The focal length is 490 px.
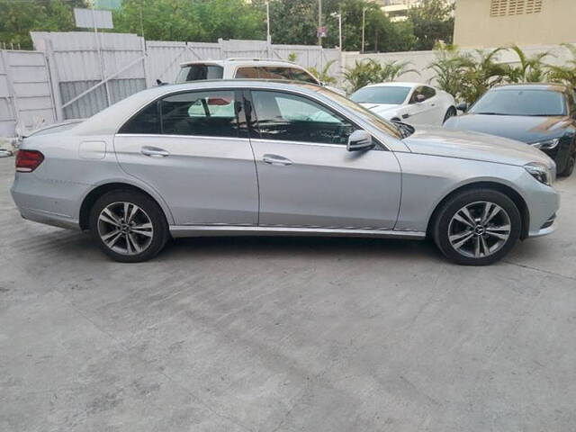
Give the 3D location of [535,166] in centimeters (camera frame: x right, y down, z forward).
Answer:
(215, -43, 427)

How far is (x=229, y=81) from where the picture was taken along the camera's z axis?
14.7 ft

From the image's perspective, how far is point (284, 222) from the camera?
4426 millimetres

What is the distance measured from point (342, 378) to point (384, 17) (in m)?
55.6

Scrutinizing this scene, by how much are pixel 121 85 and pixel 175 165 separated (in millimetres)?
10611

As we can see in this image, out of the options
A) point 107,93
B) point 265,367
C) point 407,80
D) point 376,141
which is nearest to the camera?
point 265,367

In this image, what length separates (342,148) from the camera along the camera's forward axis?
13.9ft

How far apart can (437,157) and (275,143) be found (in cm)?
140

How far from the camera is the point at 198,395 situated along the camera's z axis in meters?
2.74

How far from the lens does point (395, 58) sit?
870 inches

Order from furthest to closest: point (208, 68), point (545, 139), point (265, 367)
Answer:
point (208, 68) → point (545, 139) → point (265, 367)

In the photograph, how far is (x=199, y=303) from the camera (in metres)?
3.79

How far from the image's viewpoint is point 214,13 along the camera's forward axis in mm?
33500

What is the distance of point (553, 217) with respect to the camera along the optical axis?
436cm

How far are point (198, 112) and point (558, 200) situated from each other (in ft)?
10.8

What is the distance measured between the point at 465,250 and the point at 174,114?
2.89 m

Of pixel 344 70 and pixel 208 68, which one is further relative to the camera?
pixel 344 70

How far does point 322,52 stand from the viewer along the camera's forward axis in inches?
802

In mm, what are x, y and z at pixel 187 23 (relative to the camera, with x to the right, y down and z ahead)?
(-6378, -12213, 31172)

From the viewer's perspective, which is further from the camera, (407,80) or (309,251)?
(407,80)

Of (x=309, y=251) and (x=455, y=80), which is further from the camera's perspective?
(x=455, y=80)

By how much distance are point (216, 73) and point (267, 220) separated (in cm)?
577

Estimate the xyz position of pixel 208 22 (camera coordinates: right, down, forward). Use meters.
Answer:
(-5.45, -13.20, 33.53)
